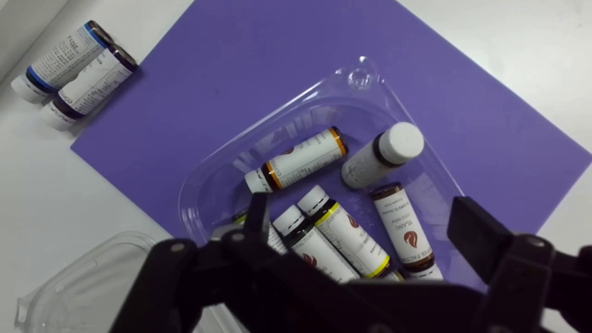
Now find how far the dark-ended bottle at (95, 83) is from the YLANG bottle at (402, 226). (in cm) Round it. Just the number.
25

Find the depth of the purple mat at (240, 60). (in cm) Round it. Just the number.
27

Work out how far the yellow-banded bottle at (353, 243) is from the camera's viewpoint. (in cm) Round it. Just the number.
24

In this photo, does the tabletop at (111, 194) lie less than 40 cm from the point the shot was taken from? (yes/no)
yes

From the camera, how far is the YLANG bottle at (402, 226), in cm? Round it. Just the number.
24

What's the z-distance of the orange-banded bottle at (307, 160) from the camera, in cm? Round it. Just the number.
25

